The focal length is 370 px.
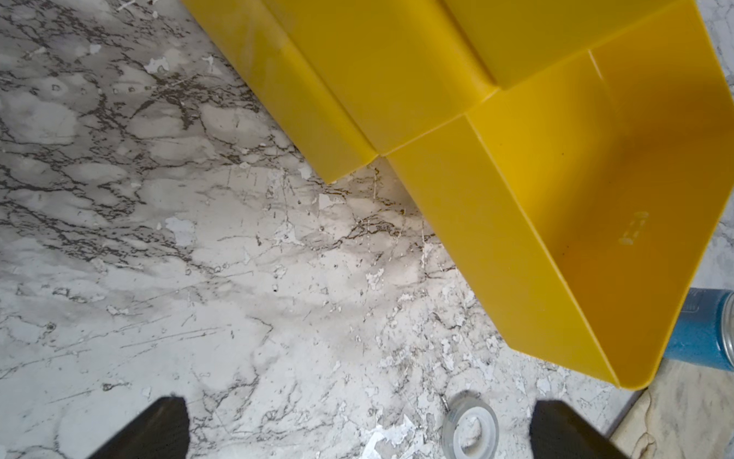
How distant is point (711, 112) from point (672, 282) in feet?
0.394

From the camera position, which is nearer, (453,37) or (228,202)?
(453,37)

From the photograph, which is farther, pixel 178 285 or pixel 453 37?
pixel 178 285

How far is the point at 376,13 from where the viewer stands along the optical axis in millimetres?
113

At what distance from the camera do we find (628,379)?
0.506ft

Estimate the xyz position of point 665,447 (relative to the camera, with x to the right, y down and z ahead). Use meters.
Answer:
(0.283, 0.193, 0.367)

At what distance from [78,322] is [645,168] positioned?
1.115 ft

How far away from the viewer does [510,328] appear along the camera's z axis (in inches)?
7.36

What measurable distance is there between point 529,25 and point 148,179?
19.6 cm

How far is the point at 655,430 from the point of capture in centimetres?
36.2

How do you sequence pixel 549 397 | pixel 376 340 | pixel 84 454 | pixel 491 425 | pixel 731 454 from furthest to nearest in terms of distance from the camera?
pixel 731 454, pixel 549 397, pixel 491 425, pixel 376 340, pixel 84 454

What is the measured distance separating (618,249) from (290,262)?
0.616 ft

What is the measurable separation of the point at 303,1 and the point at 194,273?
0.484ft

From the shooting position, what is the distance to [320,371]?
0.774ft

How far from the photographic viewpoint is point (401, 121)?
143 mm

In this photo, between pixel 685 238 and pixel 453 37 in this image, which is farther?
pixel 685 238

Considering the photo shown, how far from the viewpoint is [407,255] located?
0.268 meters

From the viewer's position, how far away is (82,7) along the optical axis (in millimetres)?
188

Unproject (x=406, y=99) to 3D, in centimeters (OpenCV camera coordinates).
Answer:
(1.4, -4.4, 13.1)

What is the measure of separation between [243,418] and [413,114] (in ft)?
0.606

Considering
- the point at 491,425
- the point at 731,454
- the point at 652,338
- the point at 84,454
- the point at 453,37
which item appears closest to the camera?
the point at 453,37

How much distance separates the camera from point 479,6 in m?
0.093

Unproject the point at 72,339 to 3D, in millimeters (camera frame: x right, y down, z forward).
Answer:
(-147, 51, 182)
